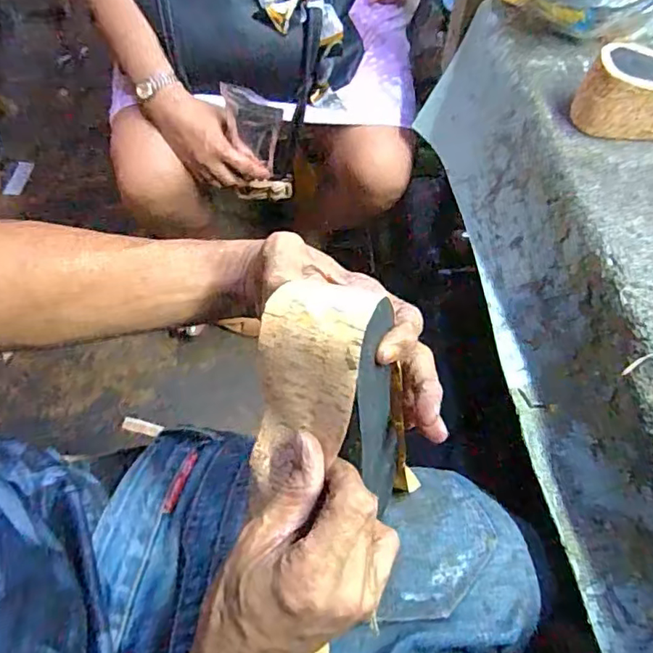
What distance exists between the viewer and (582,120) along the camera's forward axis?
0.45 meters

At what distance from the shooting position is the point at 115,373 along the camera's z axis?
3.649ft

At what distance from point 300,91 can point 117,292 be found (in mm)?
447

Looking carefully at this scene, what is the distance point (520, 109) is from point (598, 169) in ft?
0.37

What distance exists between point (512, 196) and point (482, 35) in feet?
0.57

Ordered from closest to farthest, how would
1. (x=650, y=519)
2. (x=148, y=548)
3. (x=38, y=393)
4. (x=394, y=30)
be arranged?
(x=650, y=519) < (x=148, y=548) < (x=394, y=30) < (x=38, y=393)

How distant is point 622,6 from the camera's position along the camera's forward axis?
455 mm

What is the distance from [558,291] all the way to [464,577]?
0.815 feet

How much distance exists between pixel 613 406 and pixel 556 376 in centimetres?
7.0

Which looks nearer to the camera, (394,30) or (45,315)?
(45,315)

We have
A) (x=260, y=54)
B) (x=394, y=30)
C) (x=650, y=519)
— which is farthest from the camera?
(x=394, y=30)

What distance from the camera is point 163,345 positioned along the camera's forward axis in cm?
113.2

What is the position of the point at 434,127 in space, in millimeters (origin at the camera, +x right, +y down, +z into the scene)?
(136, -248, 657)

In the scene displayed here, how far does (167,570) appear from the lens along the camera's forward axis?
41.4 cm

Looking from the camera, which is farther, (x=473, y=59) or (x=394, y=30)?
(x=394, y=30)

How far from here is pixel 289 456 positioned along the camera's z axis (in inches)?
13.56

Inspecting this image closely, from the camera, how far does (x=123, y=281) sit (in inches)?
15.77

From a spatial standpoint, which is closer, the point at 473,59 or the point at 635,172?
the point at 635,172

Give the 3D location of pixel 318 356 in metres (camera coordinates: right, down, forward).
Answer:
(-0.002, 0.014, 0.303)

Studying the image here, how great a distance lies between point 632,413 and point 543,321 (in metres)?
0.13

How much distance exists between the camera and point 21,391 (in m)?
1.09

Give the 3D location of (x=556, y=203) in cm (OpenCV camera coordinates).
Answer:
(20.1, -10.9, 45.7)

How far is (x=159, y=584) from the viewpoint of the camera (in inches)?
16.04
